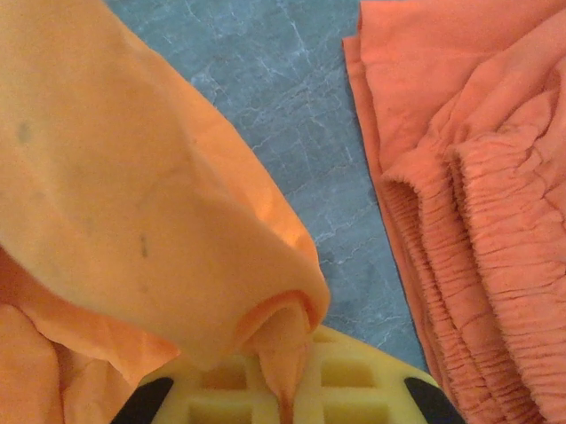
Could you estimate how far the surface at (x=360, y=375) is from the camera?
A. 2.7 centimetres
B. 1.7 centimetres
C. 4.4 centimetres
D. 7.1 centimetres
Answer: D.
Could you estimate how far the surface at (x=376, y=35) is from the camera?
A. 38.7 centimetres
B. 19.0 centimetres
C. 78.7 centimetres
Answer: B.
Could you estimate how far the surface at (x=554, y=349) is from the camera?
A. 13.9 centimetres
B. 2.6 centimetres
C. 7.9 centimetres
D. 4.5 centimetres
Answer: A.
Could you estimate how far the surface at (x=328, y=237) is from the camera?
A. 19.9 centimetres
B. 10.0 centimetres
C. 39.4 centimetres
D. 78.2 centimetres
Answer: A.
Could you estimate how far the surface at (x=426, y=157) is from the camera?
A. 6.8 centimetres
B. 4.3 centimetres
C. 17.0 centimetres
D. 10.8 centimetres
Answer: C.
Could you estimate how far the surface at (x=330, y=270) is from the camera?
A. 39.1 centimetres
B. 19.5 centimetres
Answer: B.
